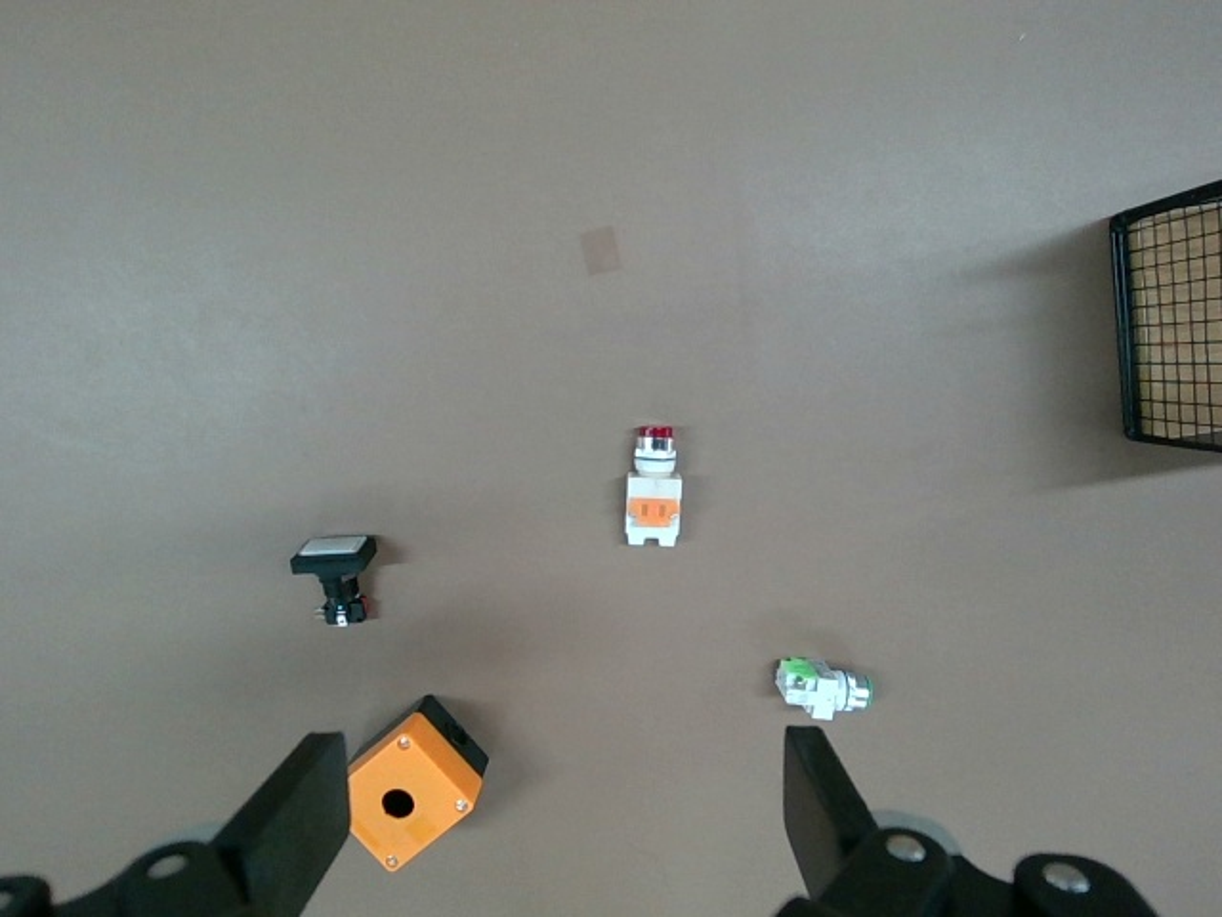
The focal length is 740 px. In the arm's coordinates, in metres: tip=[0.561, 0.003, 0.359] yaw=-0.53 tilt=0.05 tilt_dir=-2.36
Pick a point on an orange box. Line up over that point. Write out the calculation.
Orange box: pixel (417, 778)
Where the gripper would land: (610, 481)
Error right in the picture ≈ -0.132 m
Error up in the picture ≈ -0.191 m
Picture right, in the arm's axes = (cos(yaw), sin(yaw)) = (cos(-0.53), sin(-0.53)) = (0.863, -0.506)
Picture up, in the arm's axes = (-sin(yaw), cos(yaw)) = (0.506, 0.863)
Move = error right × picture right + error up × picture up = -0.132 × (0.863, -0.506) + (-0.191) × (0.506, 0.863) = (-0.211, -0.098) m
Goal = tip + move = (0.561, 0.003) + (-0.211, -0.098) = (0.350, -0.095) m
Length of the move = √((-0.211)² + (-0.098)²) = 0.233 m
Lined up before the move (within 0.02 m)? 0.233 ≥ 0.02, so no
